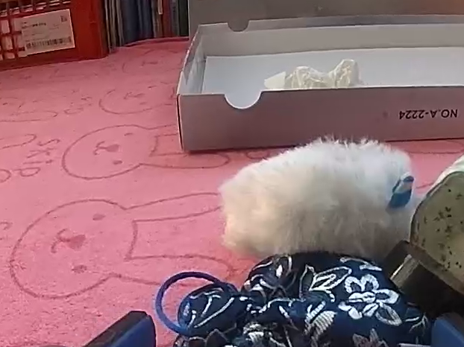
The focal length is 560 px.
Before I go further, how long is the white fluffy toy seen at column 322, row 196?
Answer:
Around 67mm, longest side.
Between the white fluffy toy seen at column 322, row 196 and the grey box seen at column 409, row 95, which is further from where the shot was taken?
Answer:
I'd go with the grey box.
